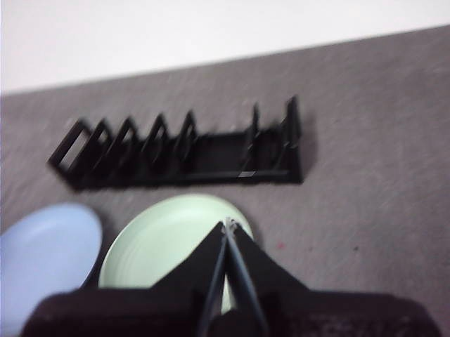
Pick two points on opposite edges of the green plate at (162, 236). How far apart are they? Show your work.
True size ≈ 19.9 cm
Edge pixels: (100, 270), (233, 206)
Size in the image = sqrt((233 - 100)^2 + (270 - 206)^2) = 148 px
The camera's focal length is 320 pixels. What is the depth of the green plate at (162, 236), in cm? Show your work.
Depth = focal length * true size / size in the image = 320 * 19.9 / 148 = 43.0 cm
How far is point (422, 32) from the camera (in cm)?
66.1
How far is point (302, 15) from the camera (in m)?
0.684
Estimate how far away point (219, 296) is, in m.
0.106
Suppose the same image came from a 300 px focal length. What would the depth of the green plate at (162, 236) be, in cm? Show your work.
Depth = focal length * true size / size in the image = 300 * 19.9 / 148 = 40.3 cm
